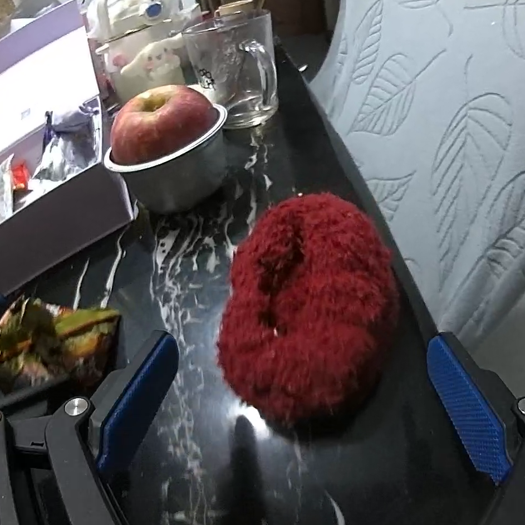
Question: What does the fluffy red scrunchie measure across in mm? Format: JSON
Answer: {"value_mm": 68}

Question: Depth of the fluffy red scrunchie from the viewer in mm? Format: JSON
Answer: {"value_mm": 123}

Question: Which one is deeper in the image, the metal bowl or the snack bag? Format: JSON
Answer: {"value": "metal bowl"}

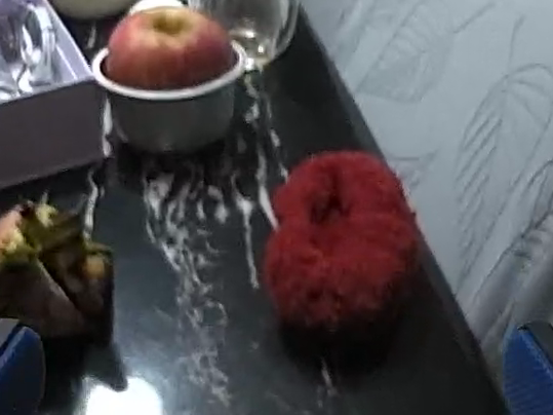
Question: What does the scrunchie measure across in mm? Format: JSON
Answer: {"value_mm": 68}

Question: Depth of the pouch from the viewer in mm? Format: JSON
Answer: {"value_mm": 242}

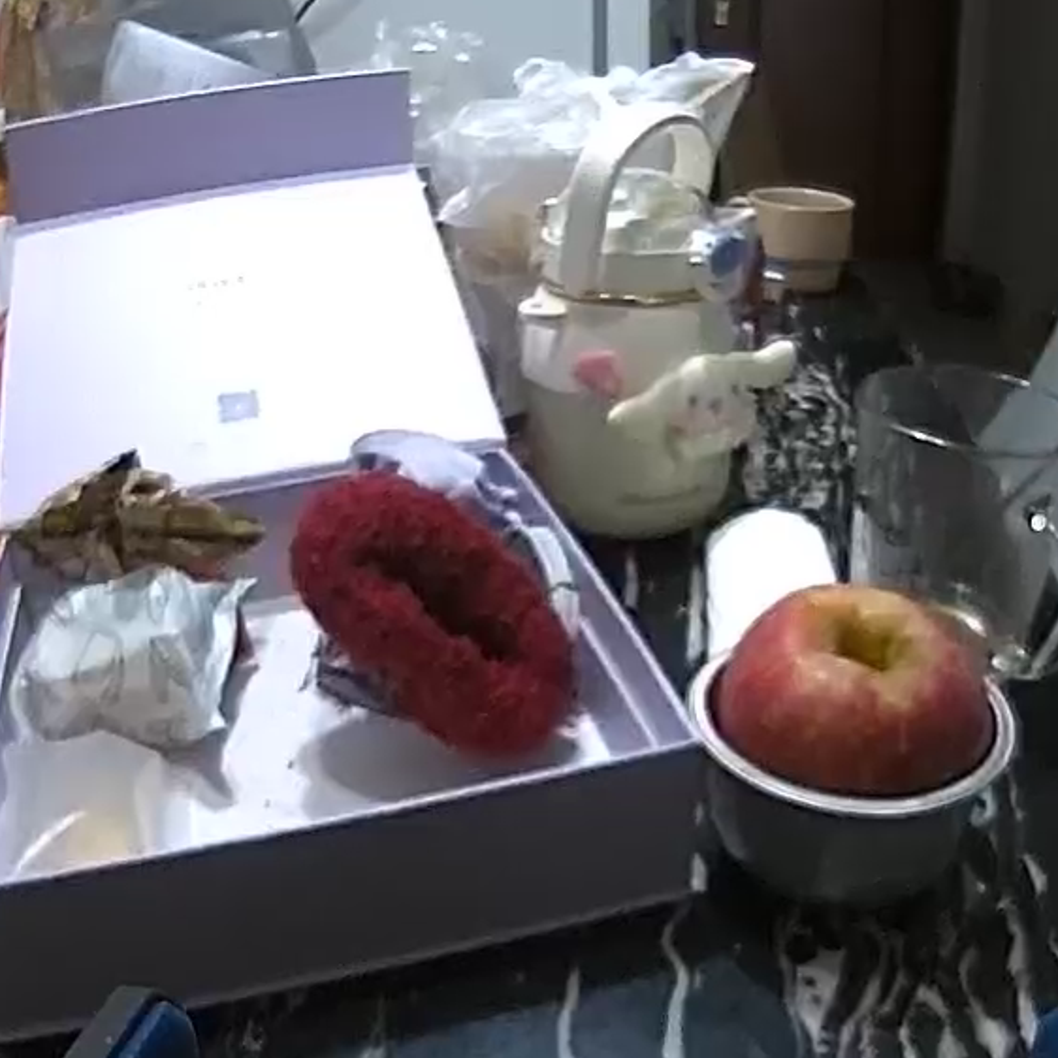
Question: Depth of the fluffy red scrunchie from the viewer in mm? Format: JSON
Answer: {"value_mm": 363}

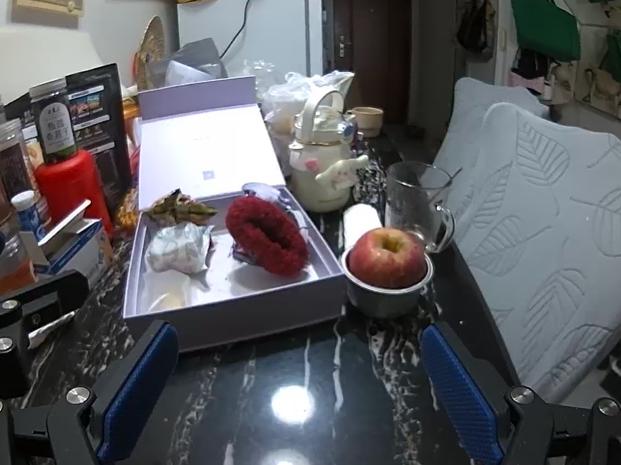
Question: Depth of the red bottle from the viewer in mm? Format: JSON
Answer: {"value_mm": 396}

